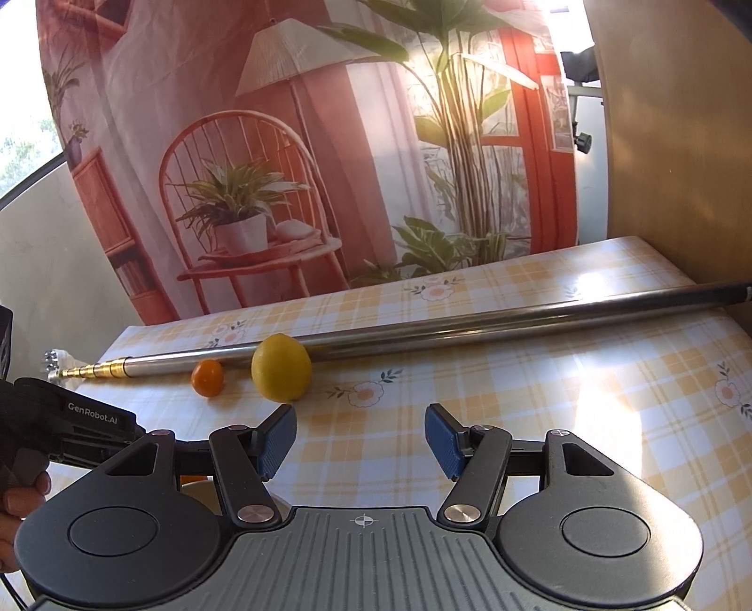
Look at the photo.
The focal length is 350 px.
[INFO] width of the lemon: 5.5 cm
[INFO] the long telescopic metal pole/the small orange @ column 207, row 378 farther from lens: the small orange
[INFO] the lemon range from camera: 28.8 cm
